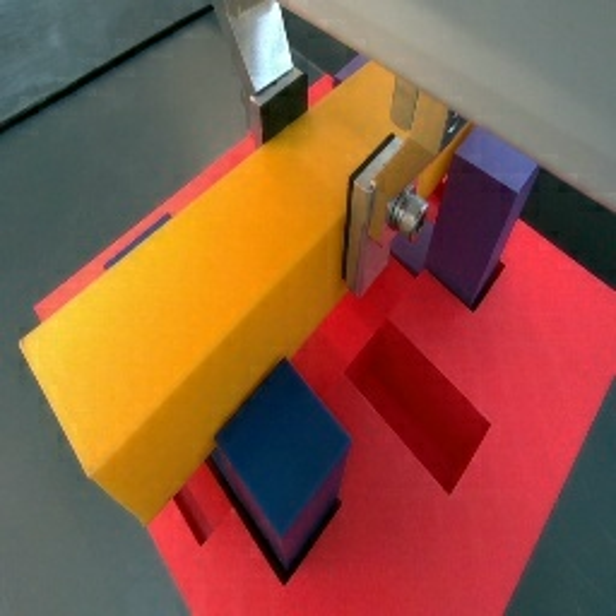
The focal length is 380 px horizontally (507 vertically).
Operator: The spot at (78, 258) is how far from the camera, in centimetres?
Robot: The spot at (78, 258) sits about 28.0 centimetres away.
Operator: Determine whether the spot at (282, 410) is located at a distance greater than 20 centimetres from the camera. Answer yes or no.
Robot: no
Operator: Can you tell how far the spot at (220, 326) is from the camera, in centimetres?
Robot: About 9.4 centimetres from the camera.
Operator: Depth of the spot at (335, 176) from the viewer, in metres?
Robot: The spot at (335, 176) sits about 0.122 metres away.
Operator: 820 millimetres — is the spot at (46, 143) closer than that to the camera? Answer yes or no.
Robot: yes
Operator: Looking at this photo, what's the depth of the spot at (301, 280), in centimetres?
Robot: Close to 11.2 centimetres.
